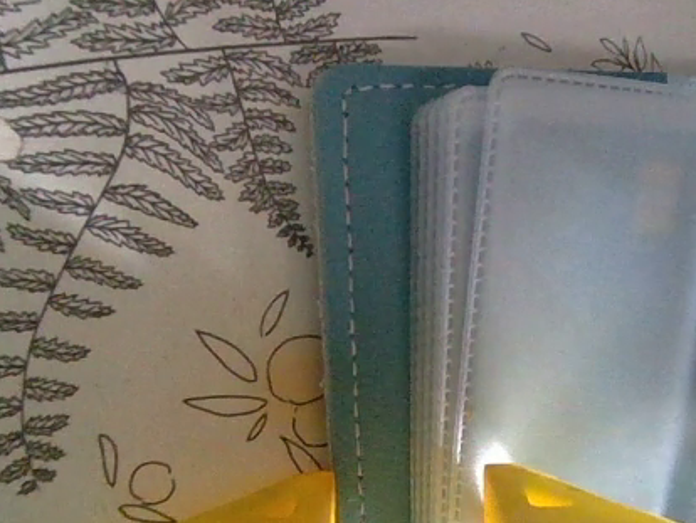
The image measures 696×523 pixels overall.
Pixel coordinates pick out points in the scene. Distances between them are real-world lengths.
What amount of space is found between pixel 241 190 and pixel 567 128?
4.6 centimetres

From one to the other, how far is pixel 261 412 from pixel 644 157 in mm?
67

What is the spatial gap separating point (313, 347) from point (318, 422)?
11 millimetres

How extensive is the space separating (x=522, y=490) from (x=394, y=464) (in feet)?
0.07

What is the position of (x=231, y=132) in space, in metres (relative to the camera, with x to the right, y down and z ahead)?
(-0.015, -0.017, 0.088)

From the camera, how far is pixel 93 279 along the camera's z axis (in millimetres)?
84

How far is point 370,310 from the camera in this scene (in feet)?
0.29

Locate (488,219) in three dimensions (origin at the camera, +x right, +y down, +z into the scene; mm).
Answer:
(19, -6, 87)

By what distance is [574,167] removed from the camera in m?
0.09

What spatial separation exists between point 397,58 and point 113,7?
38mm

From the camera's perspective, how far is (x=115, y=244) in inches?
3.32

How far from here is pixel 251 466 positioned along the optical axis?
0.303 ft

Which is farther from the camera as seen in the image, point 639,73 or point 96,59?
point 639,73

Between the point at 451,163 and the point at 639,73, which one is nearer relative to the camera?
the point at 451,163

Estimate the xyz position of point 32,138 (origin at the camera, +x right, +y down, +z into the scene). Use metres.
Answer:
(-0.037, -0.015, 0.080)

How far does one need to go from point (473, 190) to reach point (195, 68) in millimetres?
39

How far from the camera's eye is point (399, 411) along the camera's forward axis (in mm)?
93

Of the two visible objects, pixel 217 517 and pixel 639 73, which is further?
pixel 639 73

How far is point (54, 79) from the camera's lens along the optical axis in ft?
0.26

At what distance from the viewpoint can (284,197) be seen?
91mm

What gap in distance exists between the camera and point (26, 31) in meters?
0.08
